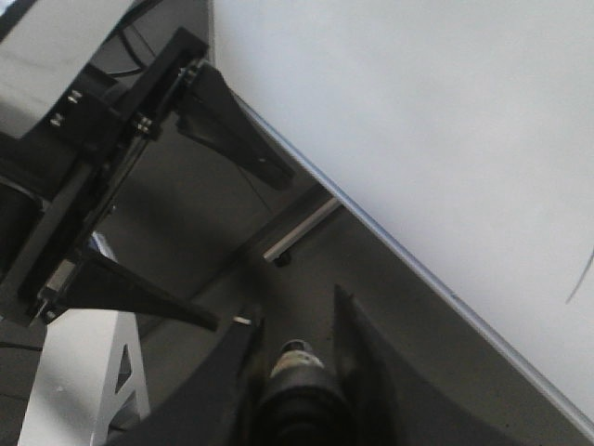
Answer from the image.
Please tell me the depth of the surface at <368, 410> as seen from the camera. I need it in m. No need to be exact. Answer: 0.07 metres.
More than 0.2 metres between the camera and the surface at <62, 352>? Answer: Yes.
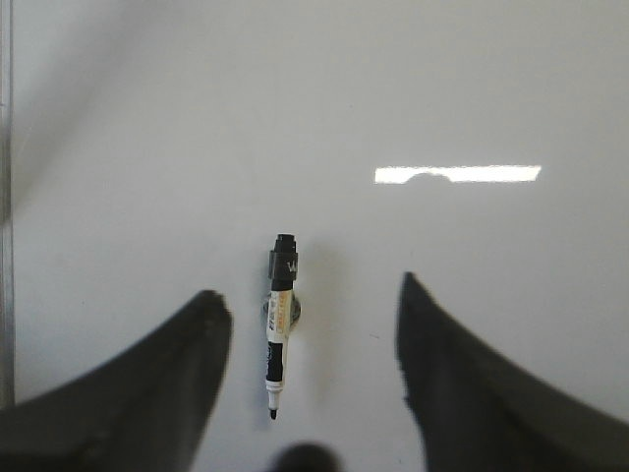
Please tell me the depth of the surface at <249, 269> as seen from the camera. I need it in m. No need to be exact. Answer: 0.38 metres.
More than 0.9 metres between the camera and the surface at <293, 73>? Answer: No.
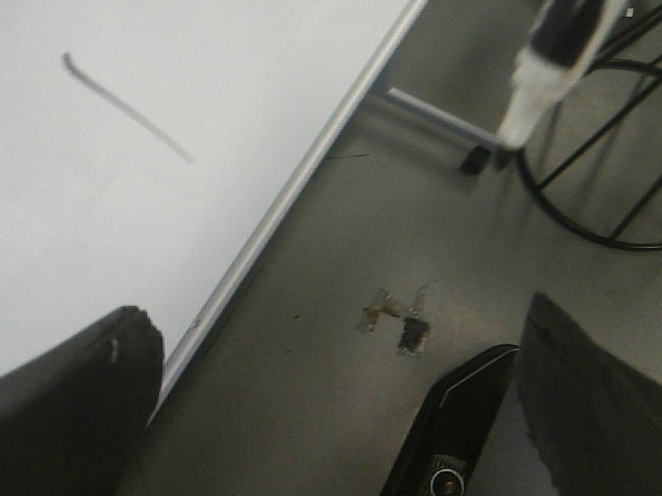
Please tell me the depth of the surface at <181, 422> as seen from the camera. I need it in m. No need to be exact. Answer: 1.02 metres.
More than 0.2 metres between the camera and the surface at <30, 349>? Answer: Yes.
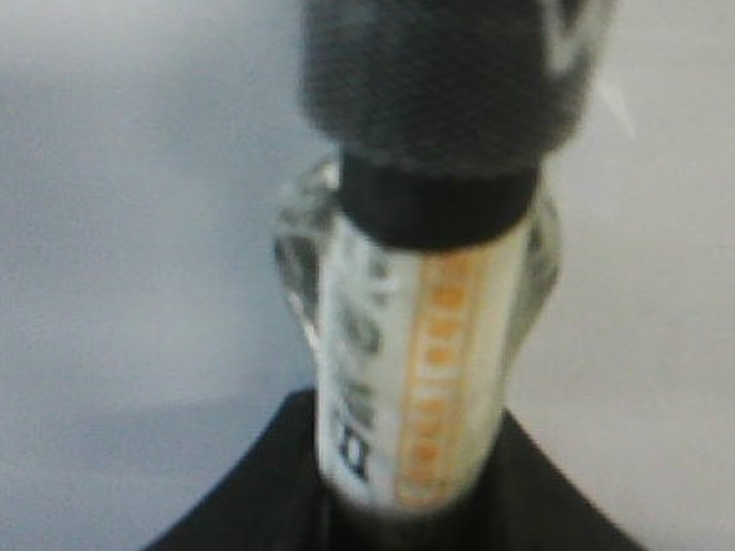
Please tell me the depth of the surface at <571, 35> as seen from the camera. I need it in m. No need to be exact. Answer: 0.07 metres.
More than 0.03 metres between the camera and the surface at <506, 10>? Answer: Yes.
